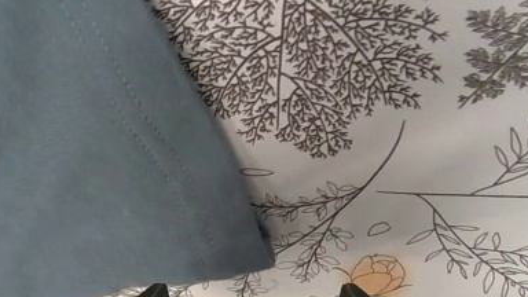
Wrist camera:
If this photo were flipped left to right, which half would the part of the blue cloth seen at (26, 158) appear in, right or left?
Answer:
right
To centre the blue cloth seen at (26, 158) in the frame, would a right or left pan of the camera help?
Answer:
left
